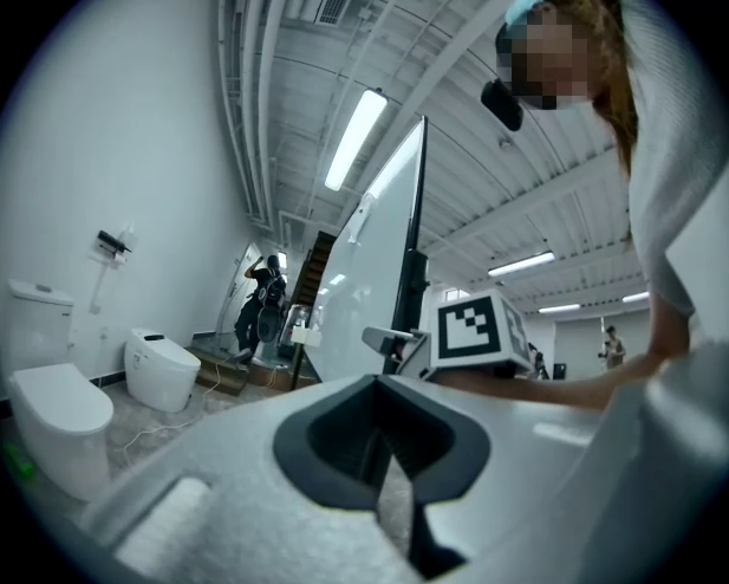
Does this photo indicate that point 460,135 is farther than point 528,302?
No

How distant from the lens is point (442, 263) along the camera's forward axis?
11.035 feet

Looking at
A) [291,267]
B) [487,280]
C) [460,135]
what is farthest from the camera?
[291,267]

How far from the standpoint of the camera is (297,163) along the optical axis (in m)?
1.855

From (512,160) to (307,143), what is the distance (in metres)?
2.117

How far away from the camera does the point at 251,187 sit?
2084 millimetres

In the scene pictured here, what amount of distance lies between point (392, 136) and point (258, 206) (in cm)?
228.8

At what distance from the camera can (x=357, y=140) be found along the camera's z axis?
3.906 ft

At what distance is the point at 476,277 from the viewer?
3547 mm

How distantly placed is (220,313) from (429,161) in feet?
12.479

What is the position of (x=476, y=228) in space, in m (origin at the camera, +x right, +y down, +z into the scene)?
(1.513, -0.850, 2.083)

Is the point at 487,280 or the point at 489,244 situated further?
the point at 487,280

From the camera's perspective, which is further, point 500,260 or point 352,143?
point 500,260

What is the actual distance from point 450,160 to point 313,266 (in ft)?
9.835

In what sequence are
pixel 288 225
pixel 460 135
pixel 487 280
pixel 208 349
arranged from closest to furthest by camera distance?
pixel 460 135, pixel 208 349, pixel 288 225, pixel 487 280

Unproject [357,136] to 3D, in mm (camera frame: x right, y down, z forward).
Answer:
(-61, -1252, 1155)

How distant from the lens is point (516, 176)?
1.288 meters

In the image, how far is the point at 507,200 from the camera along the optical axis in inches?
63.52

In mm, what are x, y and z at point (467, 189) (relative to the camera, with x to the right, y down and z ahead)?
(1180, -1174, 1700)

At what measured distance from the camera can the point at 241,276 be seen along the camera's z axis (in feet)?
10.424

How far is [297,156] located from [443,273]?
3.159 meters

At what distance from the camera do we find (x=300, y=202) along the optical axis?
255.0 centimetres

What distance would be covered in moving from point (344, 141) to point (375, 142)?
1.372ft
